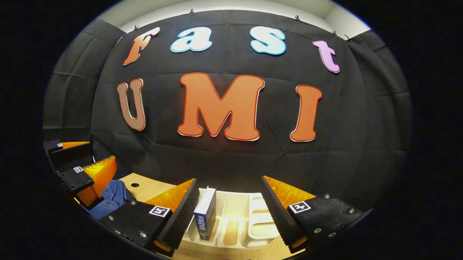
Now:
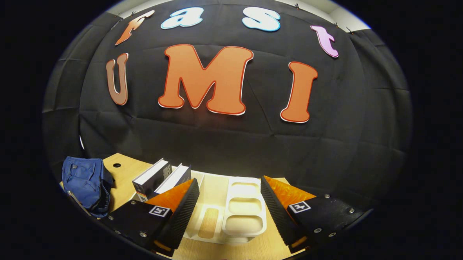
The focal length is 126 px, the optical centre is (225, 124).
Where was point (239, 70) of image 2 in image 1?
[253, 100]
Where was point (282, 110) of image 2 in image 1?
[292, 132]
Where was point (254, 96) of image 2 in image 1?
[265, 121]
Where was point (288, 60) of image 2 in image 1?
[295, 84]
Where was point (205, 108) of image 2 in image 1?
[223, 136]
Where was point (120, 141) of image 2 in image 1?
[136, 163]
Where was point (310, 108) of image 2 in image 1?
[316, 127]
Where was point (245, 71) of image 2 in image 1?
[257, 100]
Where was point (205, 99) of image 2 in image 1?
[222, 128]
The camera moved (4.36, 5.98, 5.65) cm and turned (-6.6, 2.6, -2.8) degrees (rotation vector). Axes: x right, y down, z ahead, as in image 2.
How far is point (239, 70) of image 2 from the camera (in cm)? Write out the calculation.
In image 1: (253, 100)
Lens distortion: too large to triangulate
Depth by eye: about 42.4 cm
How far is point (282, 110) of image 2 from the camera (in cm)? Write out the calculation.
In image 1: (292, 132)
Lens distortion: too large to triangulate
Depth by eye: about 47.4 cm
